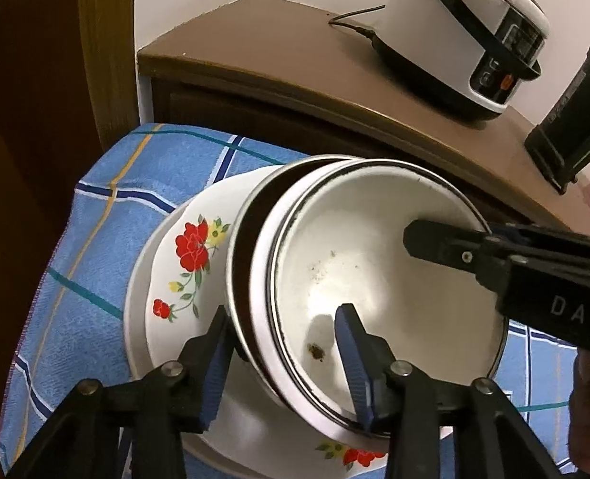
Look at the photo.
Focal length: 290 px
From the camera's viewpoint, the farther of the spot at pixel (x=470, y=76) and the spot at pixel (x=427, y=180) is the spot at pixel (x=470, y=76).
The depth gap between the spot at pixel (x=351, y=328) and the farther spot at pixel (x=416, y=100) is 19 cm.
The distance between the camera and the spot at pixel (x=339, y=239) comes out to 13 cm.
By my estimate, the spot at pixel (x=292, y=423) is 11 cm from the camera.
